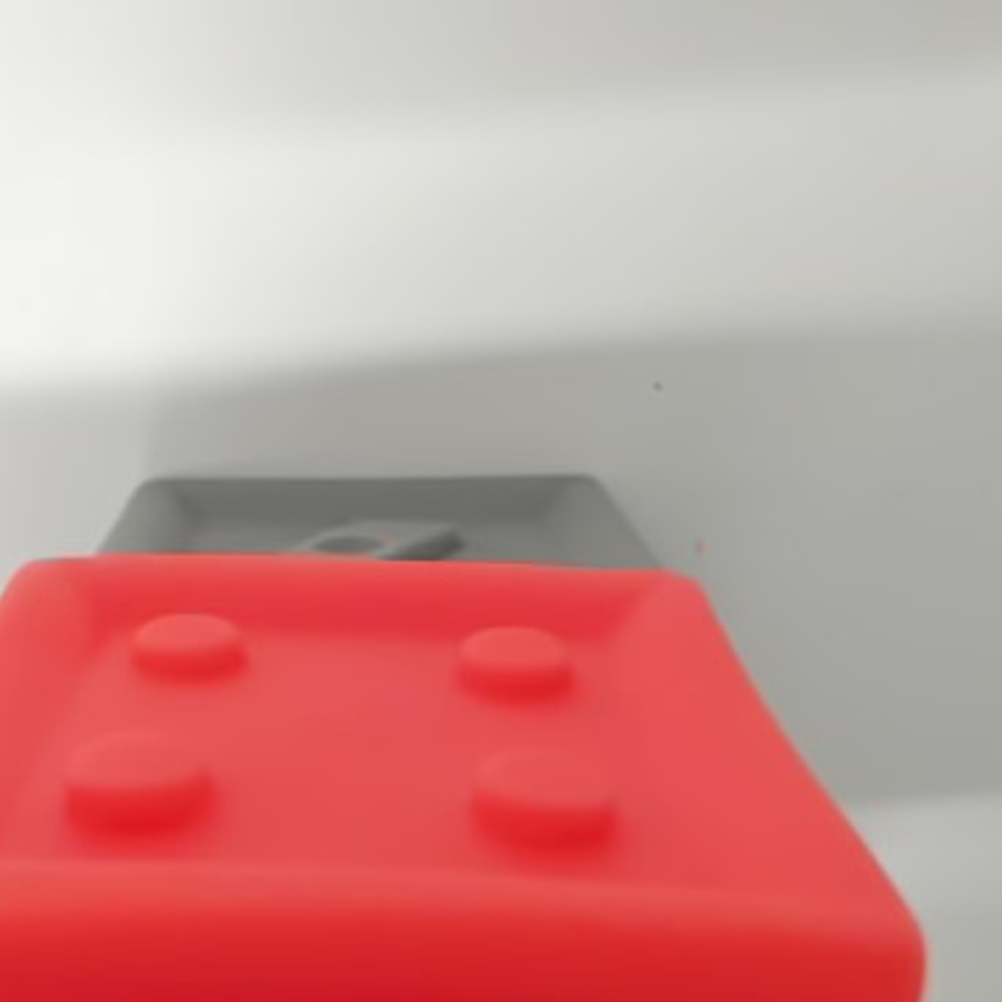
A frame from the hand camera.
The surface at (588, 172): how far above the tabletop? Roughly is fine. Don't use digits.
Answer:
zero centimetres
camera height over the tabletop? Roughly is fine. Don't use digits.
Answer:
sixteen centimetres
